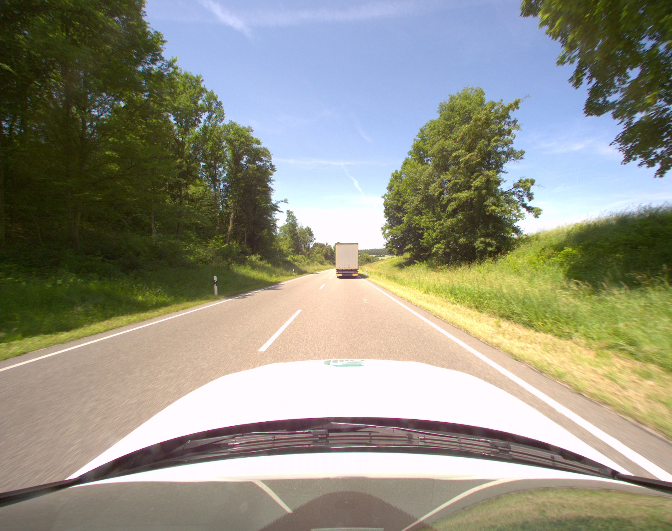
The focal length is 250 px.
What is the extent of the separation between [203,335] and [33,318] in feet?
21.0

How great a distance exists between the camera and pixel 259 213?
44338 mm

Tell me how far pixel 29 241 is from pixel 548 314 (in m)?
25.5

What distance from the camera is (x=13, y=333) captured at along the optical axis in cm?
607

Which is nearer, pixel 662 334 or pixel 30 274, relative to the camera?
pixel 662 334

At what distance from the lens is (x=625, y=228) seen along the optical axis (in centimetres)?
1039

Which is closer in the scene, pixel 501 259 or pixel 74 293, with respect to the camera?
pixel 74 293

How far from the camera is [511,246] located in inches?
712

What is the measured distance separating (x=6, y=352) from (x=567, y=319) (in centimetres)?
1101

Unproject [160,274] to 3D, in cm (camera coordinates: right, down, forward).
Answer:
(-1196, 72, 1672)

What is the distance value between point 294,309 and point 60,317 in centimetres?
650

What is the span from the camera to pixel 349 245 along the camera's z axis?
27.2 metres

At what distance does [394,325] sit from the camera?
6.33 m

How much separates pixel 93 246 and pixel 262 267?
18907 mm

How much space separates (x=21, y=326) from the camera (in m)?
6.30

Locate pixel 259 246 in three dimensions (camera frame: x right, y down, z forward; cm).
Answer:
(-1726, -364, 5334)

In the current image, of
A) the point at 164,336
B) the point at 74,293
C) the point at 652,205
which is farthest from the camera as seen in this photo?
the point at 652,205

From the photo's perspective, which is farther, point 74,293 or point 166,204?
point 166,204

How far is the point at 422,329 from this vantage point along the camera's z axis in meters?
5.89

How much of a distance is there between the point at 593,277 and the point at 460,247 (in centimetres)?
1296

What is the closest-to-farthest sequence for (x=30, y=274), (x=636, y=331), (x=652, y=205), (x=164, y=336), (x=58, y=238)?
(x=636, y=331), (x=164, y=336), (x=30, y=274), (x=652, y=205), (x=58, y=238)

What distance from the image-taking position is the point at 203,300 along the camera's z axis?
11.5 metres

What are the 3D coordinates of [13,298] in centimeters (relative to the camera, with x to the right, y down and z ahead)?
(-1017, 105, 781)
